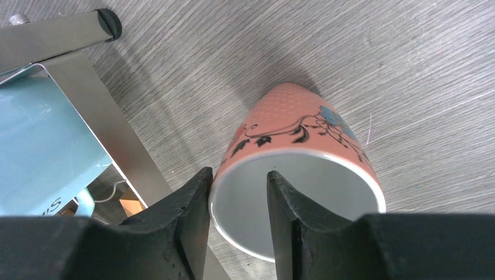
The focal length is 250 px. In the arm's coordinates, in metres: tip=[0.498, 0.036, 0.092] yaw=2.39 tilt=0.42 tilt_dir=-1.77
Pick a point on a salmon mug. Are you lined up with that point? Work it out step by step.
Salmon mug: at (294, 139)
Spot straight below the gripper: (239, 173)
Error right in the picture ≈ 0.029 m
Error up in the picture ≈ 0.041 m
Picture right, in the arm's axes = (cos(yaw), sin(yaw)) = (cos(2.39), sin(2.39)) = (-0.731, 0.683)
Picture up, in the arm's axes = (-sin(yaw), cos(yaw)) = (-0.683, -0.731)
Move = error right * picture right + error up * picture up = 0.029 * (-0.731, 0.683) + 0.041 * (-0.683, -0.731) = (-0.049, -0.010) m
Target = tip + move = (0.498, 0.036) + (-0.049, -0.010) = (0.449, 0.026) m
Distance to move = sqrt((-0.049)^2 + (-0.010)^2) = 0.050 m
Lined up (within 0.02 m)? 0.050 >= 0.02, so no
